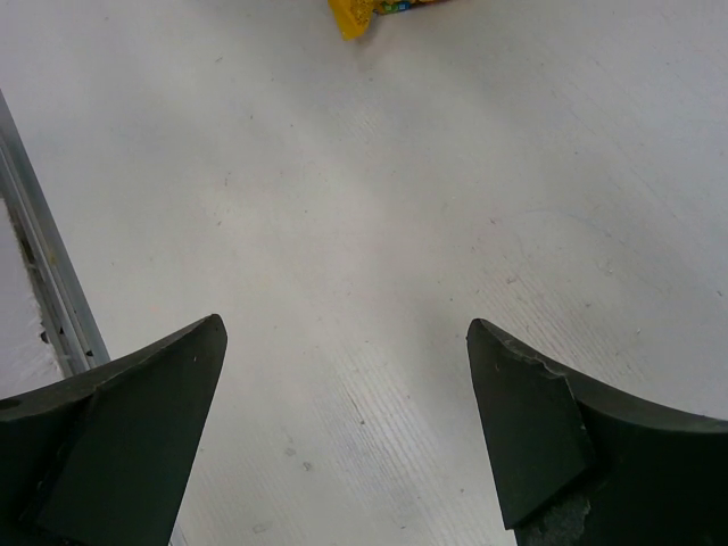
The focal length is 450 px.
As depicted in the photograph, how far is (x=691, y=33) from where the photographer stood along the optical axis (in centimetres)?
27.7

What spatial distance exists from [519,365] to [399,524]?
216 millimetres

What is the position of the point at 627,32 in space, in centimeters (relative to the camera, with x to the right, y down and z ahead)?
(17.2, -16.2, 28.8)

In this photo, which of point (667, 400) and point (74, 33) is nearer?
point (667, 400)

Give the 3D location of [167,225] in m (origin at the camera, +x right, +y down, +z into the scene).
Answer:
(-0.159, -0.044, 0.359)

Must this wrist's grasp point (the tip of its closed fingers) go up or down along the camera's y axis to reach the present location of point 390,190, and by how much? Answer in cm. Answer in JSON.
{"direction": "up", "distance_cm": 7.9}

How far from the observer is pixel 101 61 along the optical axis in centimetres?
41.2

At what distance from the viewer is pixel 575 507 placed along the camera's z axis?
0.077m

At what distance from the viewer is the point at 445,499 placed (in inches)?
10.62

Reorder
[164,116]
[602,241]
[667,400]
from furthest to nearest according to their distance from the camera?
[164,116] > [602,241] > [667,400]

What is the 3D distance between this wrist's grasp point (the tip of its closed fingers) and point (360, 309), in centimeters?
15.5

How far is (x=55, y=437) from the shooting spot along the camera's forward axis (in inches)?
2.69

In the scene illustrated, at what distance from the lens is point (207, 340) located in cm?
13.5

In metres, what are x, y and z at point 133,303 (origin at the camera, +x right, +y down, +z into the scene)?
(-0.185, 0.019, 0.355)

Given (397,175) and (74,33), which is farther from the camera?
(74,33)

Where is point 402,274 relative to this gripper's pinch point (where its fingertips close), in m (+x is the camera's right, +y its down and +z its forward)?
(0.032, -0.020, 0.151)

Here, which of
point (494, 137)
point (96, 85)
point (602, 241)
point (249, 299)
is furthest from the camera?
point (96, 85)

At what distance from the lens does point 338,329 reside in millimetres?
306

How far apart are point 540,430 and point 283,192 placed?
28.1 cm

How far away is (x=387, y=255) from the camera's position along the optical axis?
306 mm

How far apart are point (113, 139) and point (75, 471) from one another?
39.5 cm

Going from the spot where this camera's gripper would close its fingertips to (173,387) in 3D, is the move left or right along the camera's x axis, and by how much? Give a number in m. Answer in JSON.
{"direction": "left", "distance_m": 0.041}

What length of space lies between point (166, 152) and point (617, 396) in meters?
0.382

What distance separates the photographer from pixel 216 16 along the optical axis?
1.259 feet

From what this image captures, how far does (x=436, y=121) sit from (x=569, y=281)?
142 millimetres

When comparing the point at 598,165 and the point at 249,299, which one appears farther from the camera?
the point at 249,299

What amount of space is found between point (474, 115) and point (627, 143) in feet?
0.320
